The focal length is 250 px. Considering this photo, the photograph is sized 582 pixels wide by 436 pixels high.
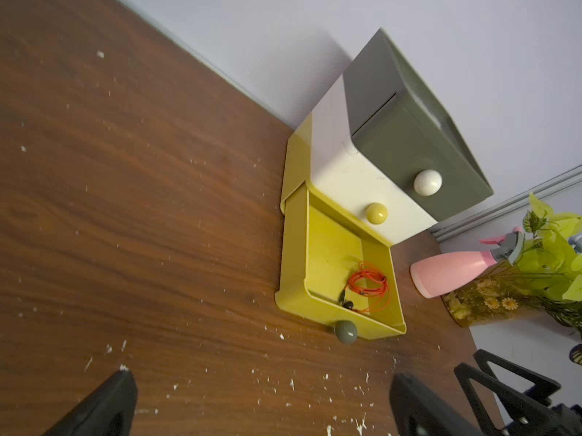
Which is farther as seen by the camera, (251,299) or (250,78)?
(250,78)

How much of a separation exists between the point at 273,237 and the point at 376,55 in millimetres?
265

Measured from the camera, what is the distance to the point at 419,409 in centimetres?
7.3

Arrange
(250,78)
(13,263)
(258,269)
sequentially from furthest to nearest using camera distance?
(250,78)
(258,269)
(13,263)

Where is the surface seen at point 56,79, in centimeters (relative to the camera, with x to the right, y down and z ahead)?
(-25.6, -14.1, 25.8)

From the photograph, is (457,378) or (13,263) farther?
(457,378)

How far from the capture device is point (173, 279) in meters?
0.236

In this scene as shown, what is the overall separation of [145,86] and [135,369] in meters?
0.336

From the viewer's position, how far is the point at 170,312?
0.719ft

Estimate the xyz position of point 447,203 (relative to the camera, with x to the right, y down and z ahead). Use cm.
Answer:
(21.3, -1.7, 36.5)

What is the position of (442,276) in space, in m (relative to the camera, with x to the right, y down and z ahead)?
(0.330, 0.124, 0.571)

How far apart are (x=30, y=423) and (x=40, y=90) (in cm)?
28.3

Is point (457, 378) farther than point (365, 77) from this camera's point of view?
No

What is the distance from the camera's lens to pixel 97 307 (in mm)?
184

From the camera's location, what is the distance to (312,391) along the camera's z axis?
0.924ft

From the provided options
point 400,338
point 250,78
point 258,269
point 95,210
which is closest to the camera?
point 95,210

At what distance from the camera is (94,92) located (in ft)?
0.923

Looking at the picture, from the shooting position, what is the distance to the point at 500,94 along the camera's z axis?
1.814 ft

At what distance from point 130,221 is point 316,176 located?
0.233 m

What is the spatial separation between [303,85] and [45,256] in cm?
49.6

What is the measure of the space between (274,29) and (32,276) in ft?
1.581

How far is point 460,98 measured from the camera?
1.823 feet

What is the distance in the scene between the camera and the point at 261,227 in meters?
0.357
